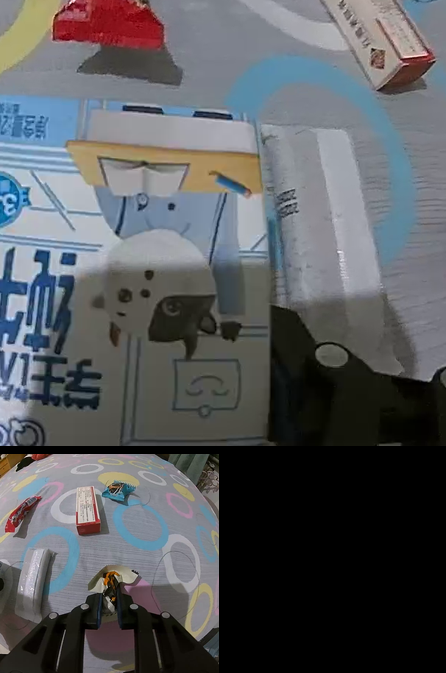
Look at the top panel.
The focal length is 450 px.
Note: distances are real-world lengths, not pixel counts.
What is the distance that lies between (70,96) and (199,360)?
0.395 feet

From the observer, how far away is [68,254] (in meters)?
0.08

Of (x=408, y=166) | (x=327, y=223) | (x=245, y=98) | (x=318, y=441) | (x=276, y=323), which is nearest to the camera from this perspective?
(x=318, y=441)

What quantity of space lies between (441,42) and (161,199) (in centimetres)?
25.5

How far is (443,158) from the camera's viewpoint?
21.8 cm

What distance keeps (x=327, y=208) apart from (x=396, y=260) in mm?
50

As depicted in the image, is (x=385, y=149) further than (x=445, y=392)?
Yes

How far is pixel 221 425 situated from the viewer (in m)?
0.07

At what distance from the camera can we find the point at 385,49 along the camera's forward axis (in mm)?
201

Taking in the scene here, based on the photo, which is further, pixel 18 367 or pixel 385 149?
pixel 385 149

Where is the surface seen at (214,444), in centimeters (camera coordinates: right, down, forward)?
(0.1, 3.9, 7.3)

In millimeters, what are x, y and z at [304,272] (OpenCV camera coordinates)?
(29, 17, 154)

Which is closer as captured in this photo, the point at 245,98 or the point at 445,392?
the point at 445,392

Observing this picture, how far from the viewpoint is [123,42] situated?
0.15 meters

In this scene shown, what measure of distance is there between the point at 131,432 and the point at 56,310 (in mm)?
25

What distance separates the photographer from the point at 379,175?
0.648 feet

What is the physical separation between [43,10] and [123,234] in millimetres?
137

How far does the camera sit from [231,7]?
0.20m

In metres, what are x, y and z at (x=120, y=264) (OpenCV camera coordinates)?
(-0.018, 0.008, 0.079)

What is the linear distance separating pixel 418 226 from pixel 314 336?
8.4 centimetres

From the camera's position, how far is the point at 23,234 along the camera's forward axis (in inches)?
2.98

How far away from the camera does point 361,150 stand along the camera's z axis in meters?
0.20

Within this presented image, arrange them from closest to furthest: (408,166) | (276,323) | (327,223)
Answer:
1. (276,323)
2. (327,223)
3. (408,166)
